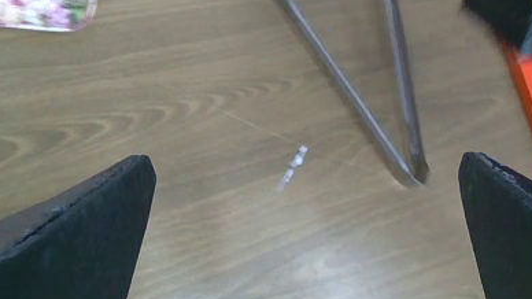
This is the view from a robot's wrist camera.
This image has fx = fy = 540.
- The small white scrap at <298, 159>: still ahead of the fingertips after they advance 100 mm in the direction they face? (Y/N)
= Y
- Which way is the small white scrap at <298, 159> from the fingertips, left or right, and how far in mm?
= left by 8
